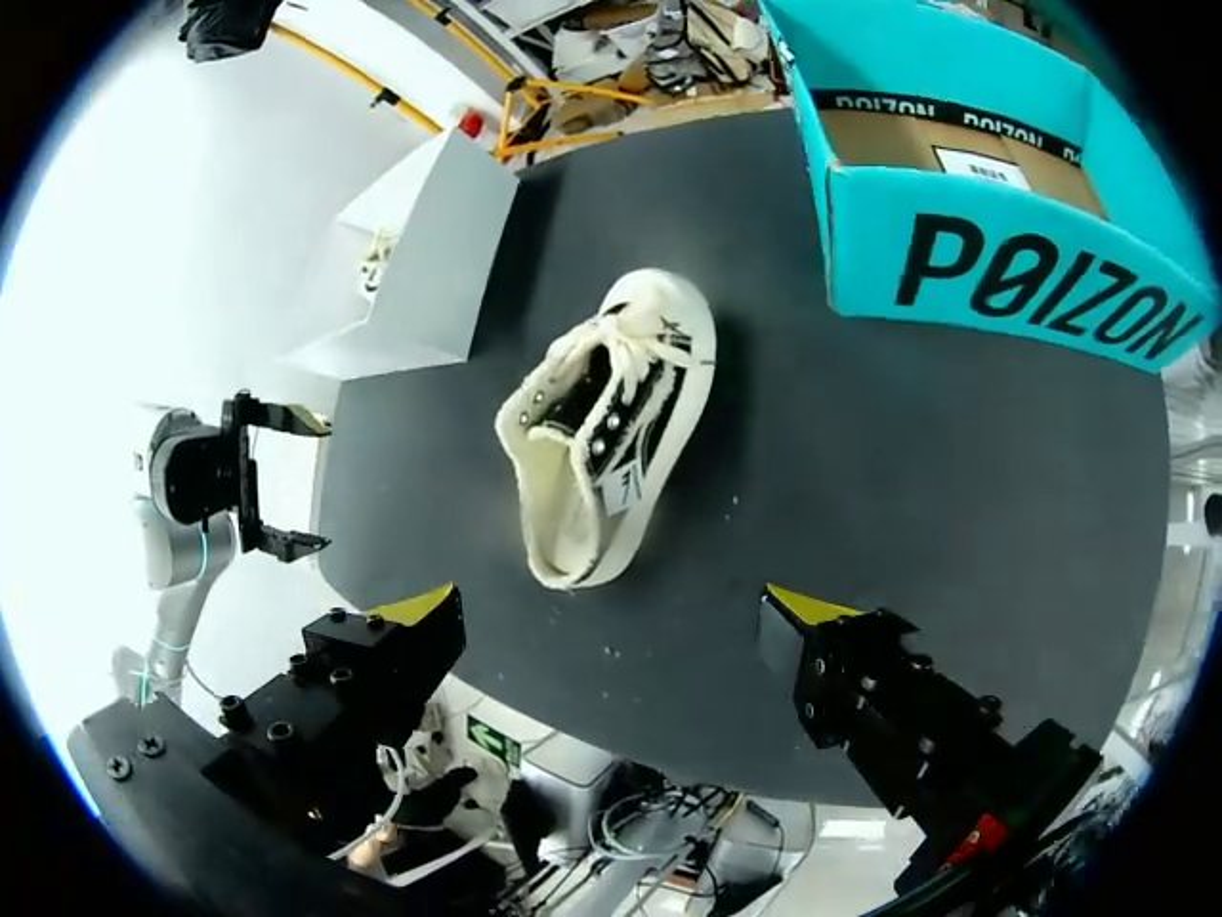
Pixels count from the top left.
Could a parallel gripper set to 30 cm close around the shoe @ (x=596, y=428)? Yes or no? -> Yes
